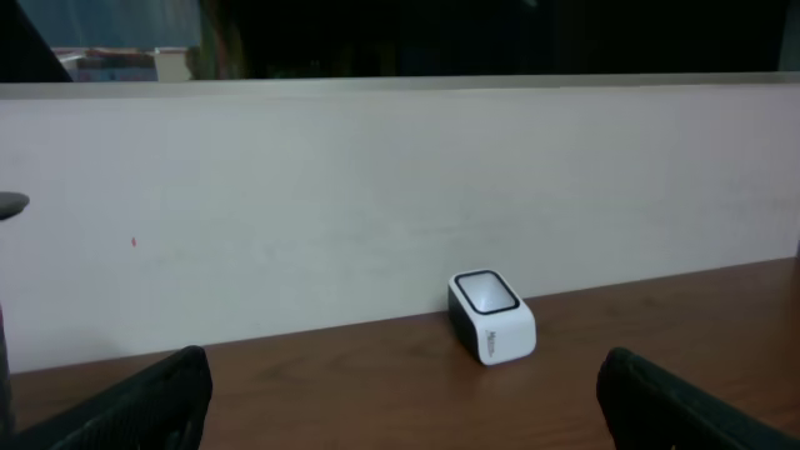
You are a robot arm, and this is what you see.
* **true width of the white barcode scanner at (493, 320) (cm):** 11
